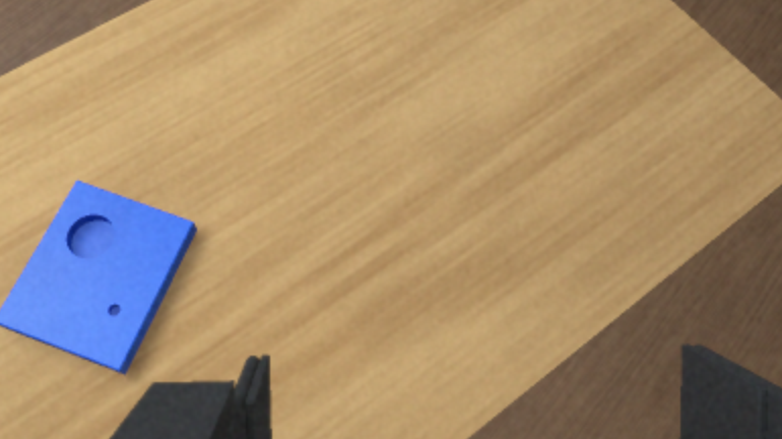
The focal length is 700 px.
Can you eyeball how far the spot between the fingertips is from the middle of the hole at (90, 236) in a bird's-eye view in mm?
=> 147 mm
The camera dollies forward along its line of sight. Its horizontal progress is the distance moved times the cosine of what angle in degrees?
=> 67 degrees
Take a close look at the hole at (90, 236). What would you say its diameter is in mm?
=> 18 mm
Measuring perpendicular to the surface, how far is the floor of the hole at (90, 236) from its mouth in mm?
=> 6 mm
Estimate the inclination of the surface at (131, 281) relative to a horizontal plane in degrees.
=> 0 degrees
